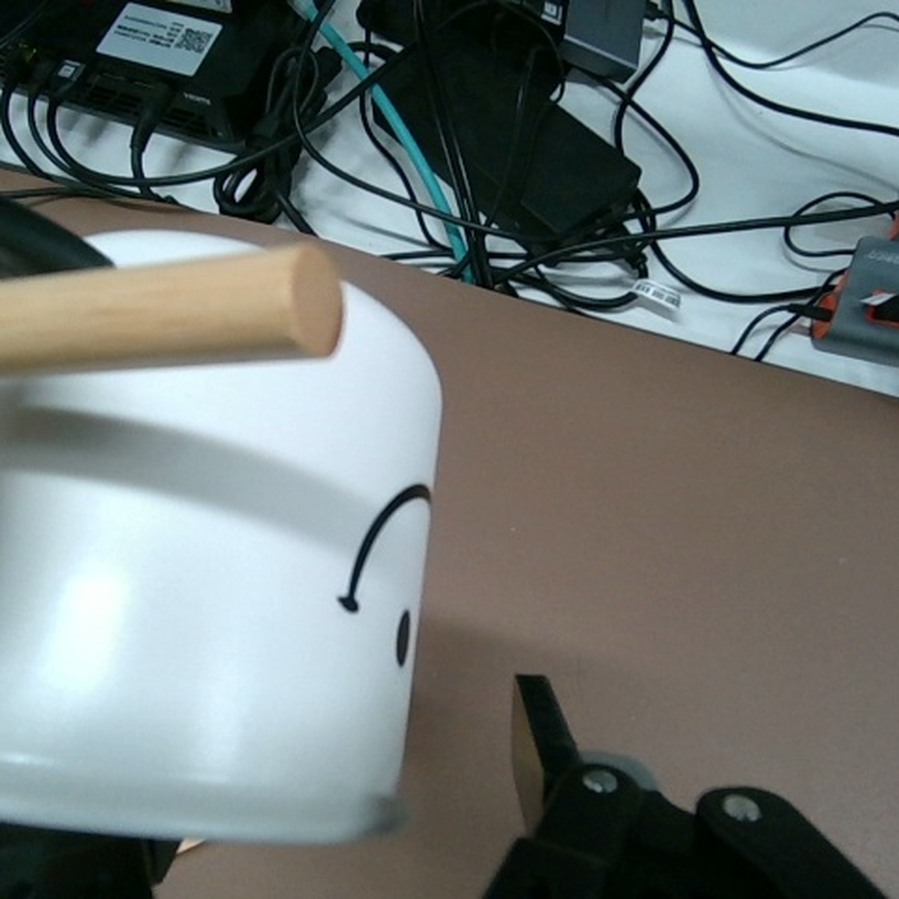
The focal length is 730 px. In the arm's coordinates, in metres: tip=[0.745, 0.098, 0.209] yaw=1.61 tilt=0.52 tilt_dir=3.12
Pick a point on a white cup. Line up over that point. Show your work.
White cup: at (175, 553)
Going straight down, the gripper lands at: (363, 731)
Gap right in the image: about -0.022 m
Gap up in the image: about 0.017 m
Image right, in the arm's axes = (cos(yaw), sin(yaw)) = (cos(1.61), sin(1.61)) = (-0.039, 0.999)
Image up, in the arm's axes = (-sin(yaw), cos(yaw)) = (-0.999, -0.039)
Move = gap right * image right + gap up * image up = -0.022 * (-0.039, 0.999) + 0.017 * (-0.999, -0.039) = (-0.016, -0.023) m
Goal = tip + move = (0.745, 0.098) + (-0.016, -0.023) = (0.729, 0.075) m
Distance to move = sqrt((-0.016)^2 + (-0.023)^2) = 0.028 m
Lined up already (within 0.02 m)? 0.028 >= 0.02, so no
